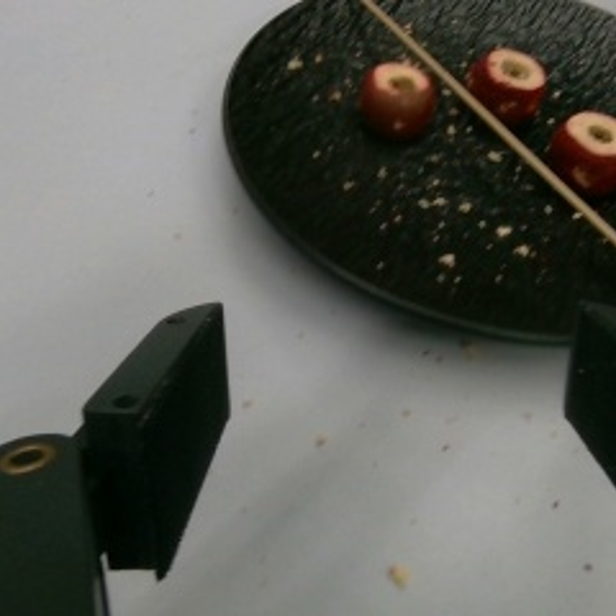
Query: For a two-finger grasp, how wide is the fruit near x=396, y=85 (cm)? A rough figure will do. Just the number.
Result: 3
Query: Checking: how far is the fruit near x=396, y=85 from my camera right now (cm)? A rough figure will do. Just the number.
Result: 22
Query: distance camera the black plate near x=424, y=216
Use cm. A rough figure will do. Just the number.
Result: 20
